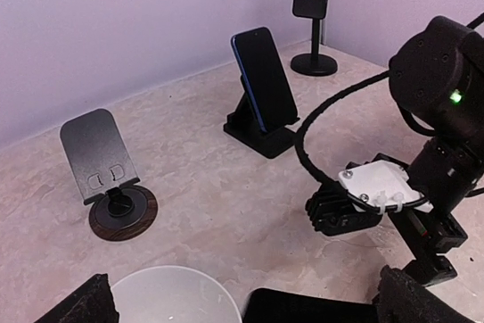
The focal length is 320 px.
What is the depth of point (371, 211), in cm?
19.2
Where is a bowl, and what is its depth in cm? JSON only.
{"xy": [173, 308], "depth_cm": 23.0}
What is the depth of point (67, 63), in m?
0.554
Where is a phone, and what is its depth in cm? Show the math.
Position in the image: (266, 83)
Edge pixels: (248, 31), (281, 127)
Apparent span = √((281 - 248)² + (127 - 31)²) = 102 px
Physical span ≈ 14.4 cm
Distance from the camera = focal length · physical span / apparent span = 320 · 14.4 / 102 = 45.2 cm
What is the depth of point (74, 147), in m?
0.322
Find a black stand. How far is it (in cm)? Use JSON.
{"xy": [242, 125], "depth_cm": 51.7}
